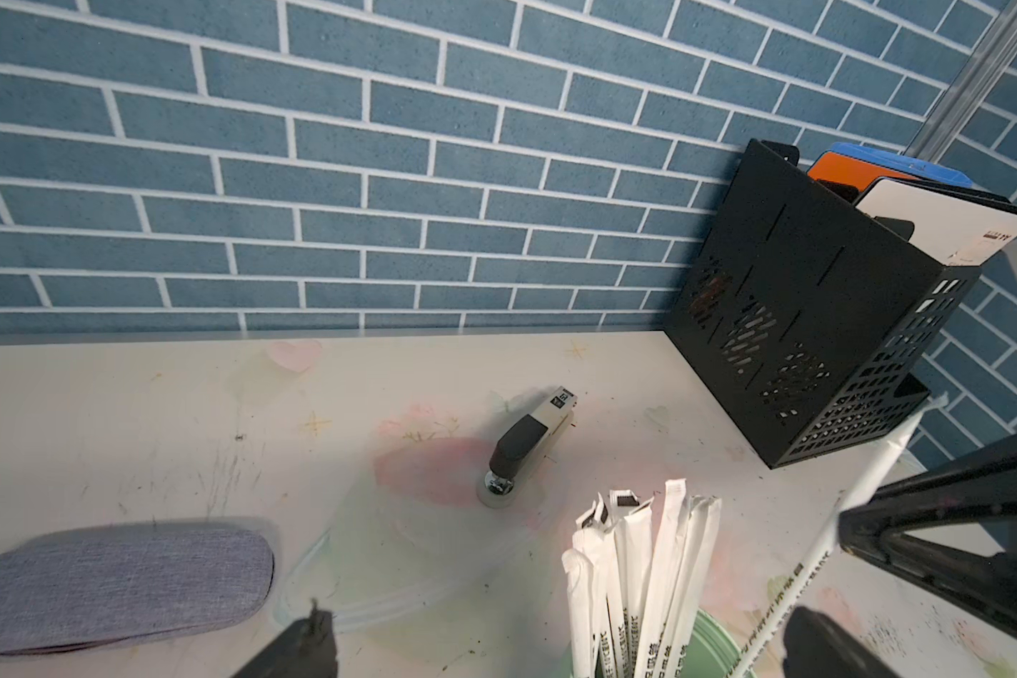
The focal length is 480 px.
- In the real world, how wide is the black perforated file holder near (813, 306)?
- Close to 33.3 centimetres.
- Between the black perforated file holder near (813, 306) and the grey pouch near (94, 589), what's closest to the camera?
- The closer one is the grey pouch.
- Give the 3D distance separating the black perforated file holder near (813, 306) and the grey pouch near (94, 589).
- Best guess: 61.7 centimetres.
